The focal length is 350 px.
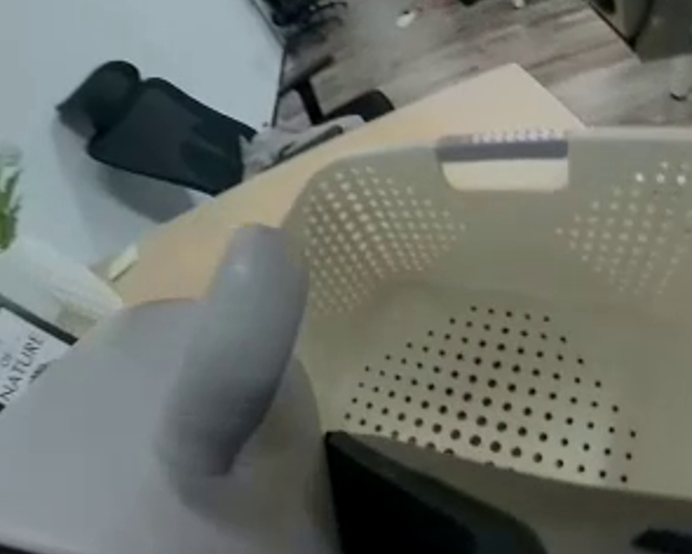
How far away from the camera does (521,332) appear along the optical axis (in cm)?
25.4

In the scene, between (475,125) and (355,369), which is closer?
(355,369)

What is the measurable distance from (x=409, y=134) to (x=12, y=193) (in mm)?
584

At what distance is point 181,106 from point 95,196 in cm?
42.7

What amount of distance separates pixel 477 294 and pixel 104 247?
0.964 metres

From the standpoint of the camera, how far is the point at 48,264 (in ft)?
1.390

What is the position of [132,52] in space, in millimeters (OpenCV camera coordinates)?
(-839, -913, 1114)

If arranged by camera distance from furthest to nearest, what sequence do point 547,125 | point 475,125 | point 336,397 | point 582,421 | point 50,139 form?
point 50,139
point 475,125
point 547,125
point 336,397
point 582,421

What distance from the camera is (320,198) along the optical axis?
23.0 cm

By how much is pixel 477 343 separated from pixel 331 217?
0.470ft

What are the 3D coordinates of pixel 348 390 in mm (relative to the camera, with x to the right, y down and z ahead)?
(3, 93, 284)

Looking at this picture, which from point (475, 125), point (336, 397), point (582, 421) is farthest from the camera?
point (475, 125)

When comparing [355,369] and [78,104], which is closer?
[355,369]

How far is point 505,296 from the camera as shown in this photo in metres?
0.267

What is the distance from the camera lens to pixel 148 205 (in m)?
1.039

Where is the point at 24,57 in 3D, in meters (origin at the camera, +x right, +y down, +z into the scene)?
(-0.904, -0.636, 0.661)

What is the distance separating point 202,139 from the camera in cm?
101.5

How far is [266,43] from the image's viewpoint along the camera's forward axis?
274.9 centimetres

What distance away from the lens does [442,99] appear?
0.487m

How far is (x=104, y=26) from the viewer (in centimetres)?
98.6

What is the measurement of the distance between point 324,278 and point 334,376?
0.084 meters

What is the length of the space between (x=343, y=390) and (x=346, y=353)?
3.1cm

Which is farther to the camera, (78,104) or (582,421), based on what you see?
(78,104)
